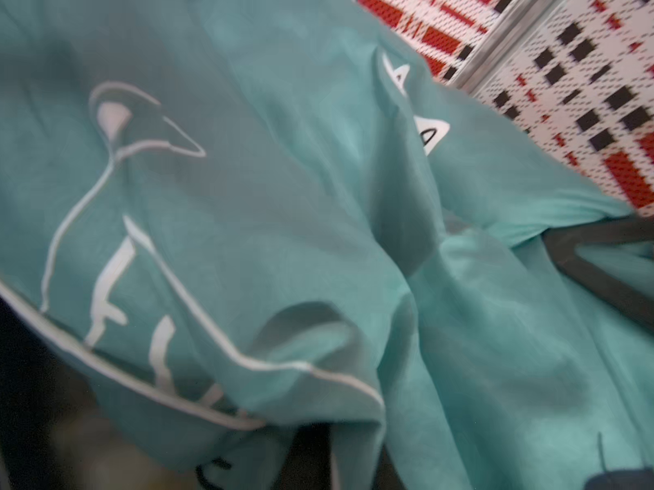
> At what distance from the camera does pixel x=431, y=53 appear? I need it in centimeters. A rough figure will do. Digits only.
42
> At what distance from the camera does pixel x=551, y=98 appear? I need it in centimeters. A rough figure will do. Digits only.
39
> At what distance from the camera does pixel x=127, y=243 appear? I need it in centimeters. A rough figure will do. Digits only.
7
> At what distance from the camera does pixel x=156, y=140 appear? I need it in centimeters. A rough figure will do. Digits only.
8
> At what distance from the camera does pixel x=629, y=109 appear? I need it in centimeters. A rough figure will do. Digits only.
32
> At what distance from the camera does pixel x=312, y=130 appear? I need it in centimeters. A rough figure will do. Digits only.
13
